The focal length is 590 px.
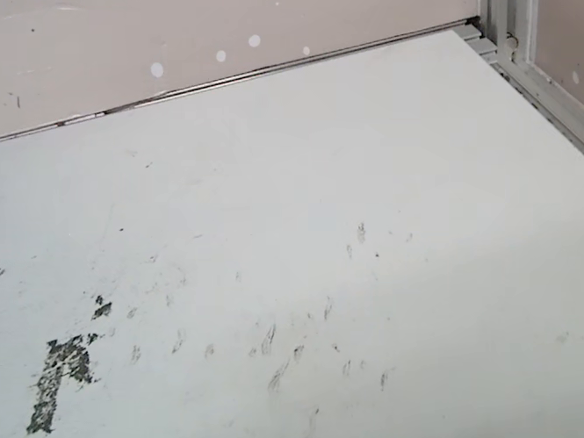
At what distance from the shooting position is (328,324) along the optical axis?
10.58 inches

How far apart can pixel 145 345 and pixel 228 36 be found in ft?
0.91

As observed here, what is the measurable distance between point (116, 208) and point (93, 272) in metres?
0.05

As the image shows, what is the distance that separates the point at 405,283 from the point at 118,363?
13.1cm

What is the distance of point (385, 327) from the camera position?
261 mm

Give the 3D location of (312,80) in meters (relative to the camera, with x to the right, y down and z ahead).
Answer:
(0.018, -0.097, 0.438)

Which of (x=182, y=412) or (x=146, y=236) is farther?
(x=146, y=236)

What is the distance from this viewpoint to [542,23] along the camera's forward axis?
46.3 cm

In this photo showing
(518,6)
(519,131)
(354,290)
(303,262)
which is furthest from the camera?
(518,6)

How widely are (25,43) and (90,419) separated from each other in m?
0.30

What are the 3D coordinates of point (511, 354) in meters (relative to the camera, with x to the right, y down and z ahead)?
(0.092, 0.052, 0.236)

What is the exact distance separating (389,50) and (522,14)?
5.11 inches

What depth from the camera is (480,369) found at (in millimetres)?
235

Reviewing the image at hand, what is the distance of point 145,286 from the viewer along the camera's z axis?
0.31 metres

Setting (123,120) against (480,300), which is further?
(123,120)

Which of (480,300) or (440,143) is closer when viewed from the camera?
(480,300)

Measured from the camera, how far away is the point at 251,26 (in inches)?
18.98

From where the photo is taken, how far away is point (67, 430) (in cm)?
26.0

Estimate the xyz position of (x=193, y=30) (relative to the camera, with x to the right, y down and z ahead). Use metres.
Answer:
(-0.073, -0.140, 0.477)

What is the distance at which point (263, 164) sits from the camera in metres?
0.37

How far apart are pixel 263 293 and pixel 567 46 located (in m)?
0.32

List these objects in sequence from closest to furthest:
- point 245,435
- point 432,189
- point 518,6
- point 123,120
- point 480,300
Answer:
point 245,435, point 480,300, point 432,189, point 123,120, point 518,6

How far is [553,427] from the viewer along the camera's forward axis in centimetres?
21.0
